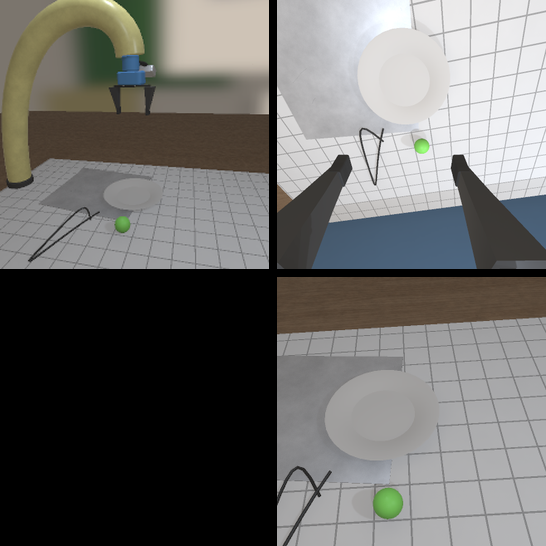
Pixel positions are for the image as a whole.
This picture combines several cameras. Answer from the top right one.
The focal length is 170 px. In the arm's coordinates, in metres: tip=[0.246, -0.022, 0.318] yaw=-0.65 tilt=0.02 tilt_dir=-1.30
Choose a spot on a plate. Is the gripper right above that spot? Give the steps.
Plate: at (403, 75)
Going straight down, the gripper lands at: (406, 79)
Error right in the image: about -0.007 m
Error up in the image: about 0.007 m
Image right, in the arm's axes = (cos(yaw), sin(yaw)) = (cos(-0.65), sin(-0.65)) = (0.796, -0.605)
Image up, in the arm's axes = (-sin(yaw), cos(yaw)) = (0.605, 0.796)
Move = error right * image right + error up * image up = -0.007 * (0.796, -0.605) + 0.007 * (0.605, 0.796) = (-0.001, 0.010) m
Goal = tip + move = (0.246, -0.022) + (-0.001, 0.010) = (0.245, -0.012) m
Length of the move = sqrt((-0.001)^2 + 0.010^2) = 0.010 m
Lined up (within 0.02 m)? 0.010 < 0.02, so yes
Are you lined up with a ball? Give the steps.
Ball: at (421, 146)
Going straight down, the gripper lands at: (406, 79)
Error right in the image: about 0.035 m
Error up in the image: about -0.150 m
Image right, in the arm's axes = (cos(yaw), sin(yaw)) = (cos(-0.65), sin(-0.65)) = (0.796, -0.605)
Image up, in the arm's axes = (-sin(yaw), cos(yaw)) = (0.605, 0.796)
Move = error right * image right + error up * image up = 0.035 * (0.796, -0.605) + (-0.150) * (0.605, 0.796) = (-0.063, -0.141) m
Goal = tip + move = (0.246, -0.022) + (-0.063, -0.141) = (0.183, -0.163) m
Length of the move = sqrt((-0.063)^2 + (-0.141)^2) = 0.154 m
Lined up (within 0.02 m)? 0.154 >= 0.02, so no
